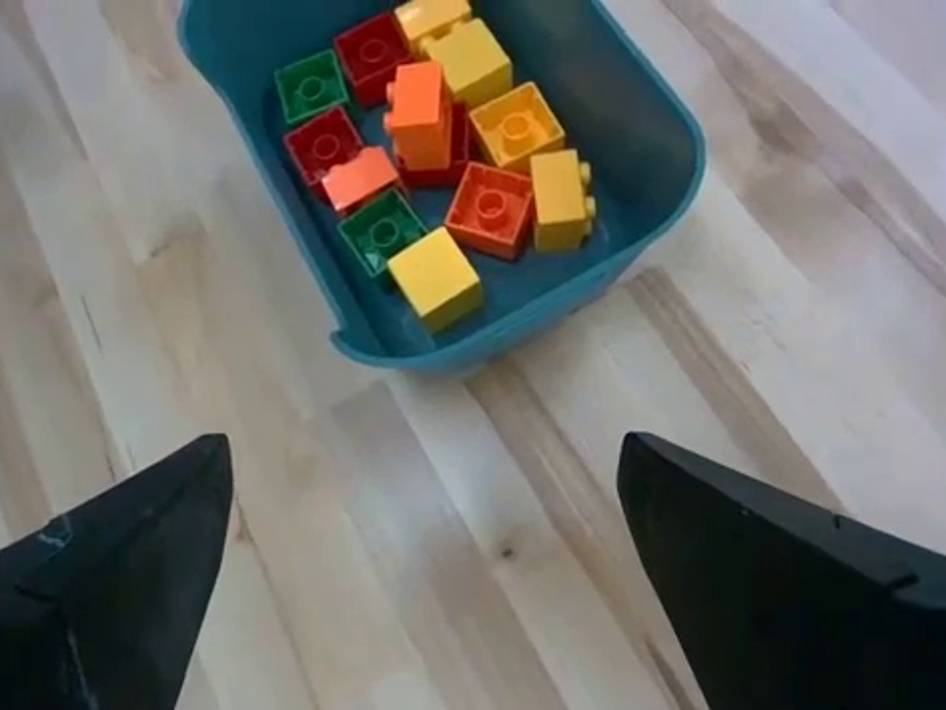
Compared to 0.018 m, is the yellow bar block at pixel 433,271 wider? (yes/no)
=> Yes
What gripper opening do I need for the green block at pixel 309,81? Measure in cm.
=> Approx. 3.3 cm
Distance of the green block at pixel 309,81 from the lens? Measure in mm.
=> Approx. 318 mm
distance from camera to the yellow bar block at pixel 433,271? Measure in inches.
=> Approx. 10.8 in
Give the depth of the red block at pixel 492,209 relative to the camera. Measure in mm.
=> Approx. 296 mm
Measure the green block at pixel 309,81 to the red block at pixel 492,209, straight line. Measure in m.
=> Approx. 0.111 m
